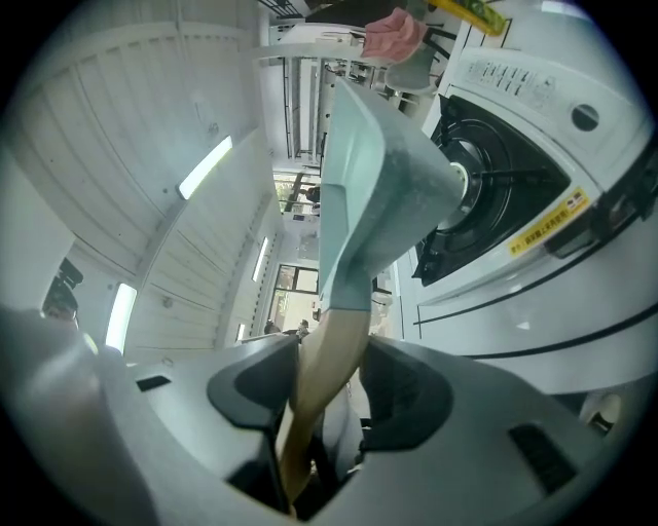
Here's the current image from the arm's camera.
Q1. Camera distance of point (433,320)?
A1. 0.28 m

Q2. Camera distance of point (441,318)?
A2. 0.26 m

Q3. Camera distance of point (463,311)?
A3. 0.21 m

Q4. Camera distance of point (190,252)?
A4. 1.77 m

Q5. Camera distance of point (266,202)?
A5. 3.99 m

